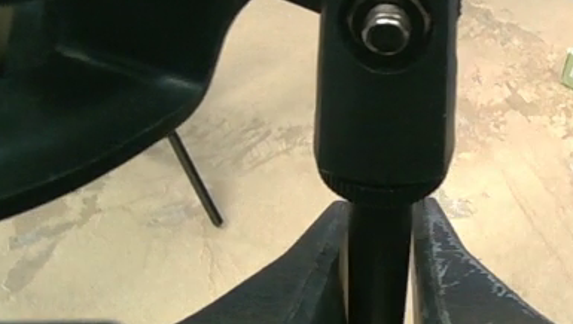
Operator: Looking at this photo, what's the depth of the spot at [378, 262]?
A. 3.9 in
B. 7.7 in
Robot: A
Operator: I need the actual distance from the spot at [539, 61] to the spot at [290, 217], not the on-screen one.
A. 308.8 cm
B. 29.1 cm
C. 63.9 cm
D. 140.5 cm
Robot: B
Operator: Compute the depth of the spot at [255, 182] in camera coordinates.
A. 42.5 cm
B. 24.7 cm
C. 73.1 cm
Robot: A
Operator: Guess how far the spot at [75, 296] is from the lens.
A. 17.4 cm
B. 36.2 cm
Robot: B
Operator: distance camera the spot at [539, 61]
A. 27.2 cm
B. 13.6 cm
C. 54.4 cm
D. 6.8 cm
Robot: C
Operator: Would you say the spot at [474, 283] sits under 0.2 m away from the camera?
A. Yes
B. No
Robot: A
